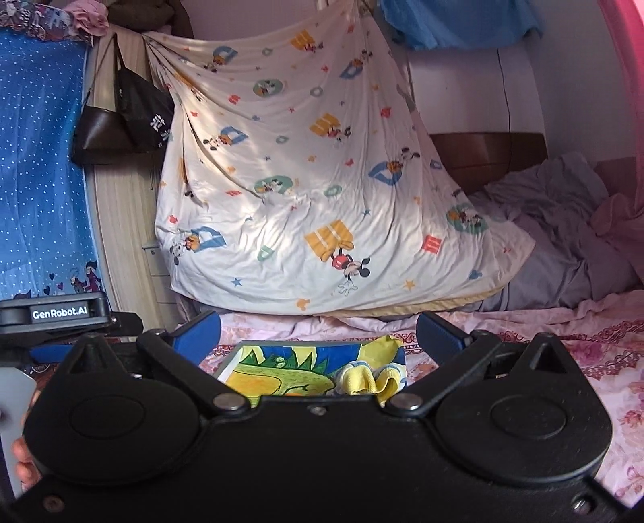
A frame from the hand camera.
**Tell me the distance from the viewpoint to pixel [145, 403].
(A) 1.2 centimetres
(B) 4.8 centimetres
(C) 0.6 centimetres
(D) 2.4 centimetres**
B

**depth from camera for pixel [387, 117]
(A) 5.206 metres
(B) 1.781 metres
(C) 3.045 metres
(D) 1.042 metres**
D

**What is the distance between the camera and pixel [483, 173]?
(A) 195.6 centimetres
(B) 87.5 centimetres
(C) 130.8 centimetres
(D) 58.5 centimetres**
C

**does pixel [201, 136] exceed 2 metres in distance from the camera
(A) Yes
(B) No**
B

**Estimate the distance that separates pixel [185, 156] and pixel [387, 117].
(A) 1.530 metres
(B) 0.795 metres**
B

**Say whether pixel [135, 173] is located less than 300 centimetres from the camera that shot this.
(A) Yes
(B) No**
A

